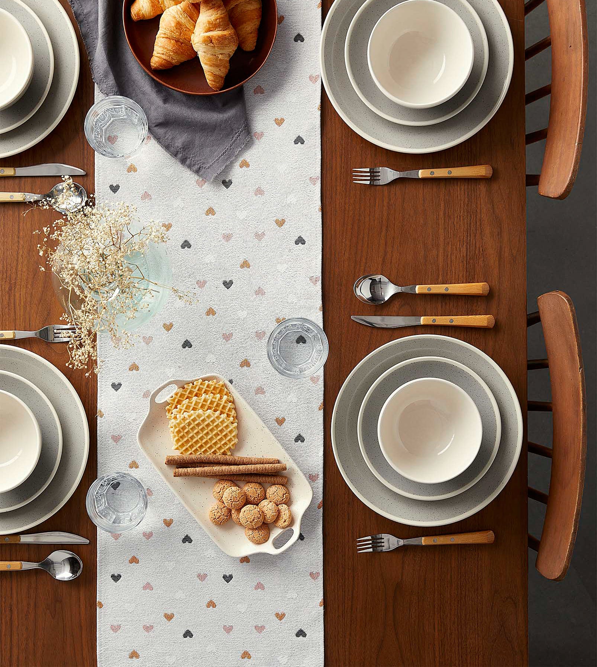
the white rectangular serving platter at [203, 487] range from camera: 117.4 cm
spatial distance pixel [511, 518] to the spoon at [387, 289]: 37.1 cm
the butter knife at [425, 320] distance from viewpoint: 118.5 cm
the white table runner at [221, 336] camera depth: 120.5 cm
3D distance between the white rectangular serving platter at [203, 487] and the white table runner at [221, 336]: 21.6 cm
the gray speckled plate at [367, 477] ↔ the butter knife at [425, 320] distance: 23.8 cm
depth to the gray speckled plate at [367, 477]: 117.5 cm
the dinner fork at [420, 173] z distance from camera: 118.8 cm
